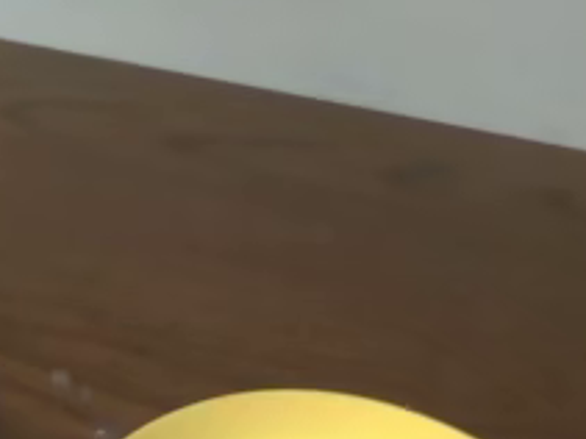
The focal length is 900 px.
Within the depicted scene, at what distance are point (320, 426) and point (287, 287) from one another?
118 mm

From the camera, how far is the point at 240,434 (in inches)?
12.08

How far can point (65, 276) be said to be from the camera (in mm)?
406

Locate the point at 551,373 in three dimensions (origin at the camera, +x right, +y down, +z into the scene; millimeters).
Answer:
(111, 67, 403)

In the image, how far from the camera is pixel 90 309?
387 millimetres

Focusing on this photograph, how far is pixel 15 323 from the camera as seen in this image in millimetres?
371

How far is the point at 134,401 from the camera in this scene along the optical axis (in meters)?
0.344

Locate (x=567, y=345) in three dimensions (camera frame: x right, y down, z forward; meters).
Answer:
(0.124, 0.057, 0.424)

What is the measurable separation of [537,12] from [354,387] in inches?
12.23

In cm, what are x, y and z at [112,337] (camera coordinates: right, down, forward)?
(-7.6, 4.9, 37.5)

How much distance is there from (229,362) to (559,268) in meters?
0.199

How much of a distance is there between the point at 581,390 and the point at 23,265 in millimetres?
252

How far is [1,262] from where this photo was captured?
1.333ft

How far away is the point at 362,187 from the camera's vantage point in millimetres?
523

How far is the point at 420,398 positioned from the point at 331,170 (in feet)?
0.625

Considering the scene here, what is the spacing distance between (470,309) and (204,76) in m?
0.278

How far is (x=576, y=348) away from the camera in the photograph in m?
0.422

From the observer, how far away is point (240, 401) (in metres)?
0.308
